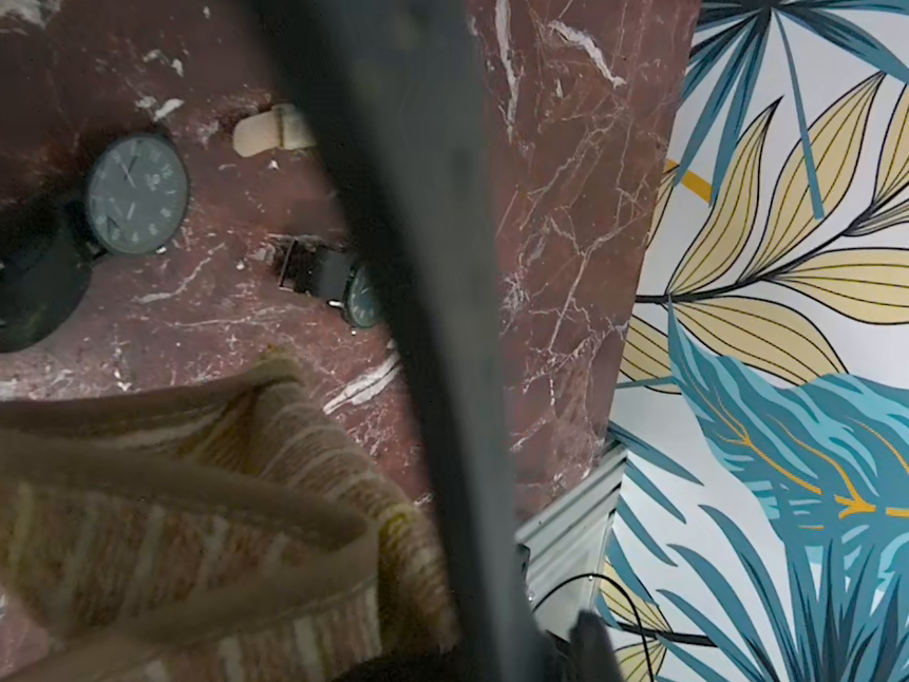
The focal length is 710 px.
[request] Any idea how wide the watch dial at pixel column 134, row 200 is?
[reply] 3.4 cm
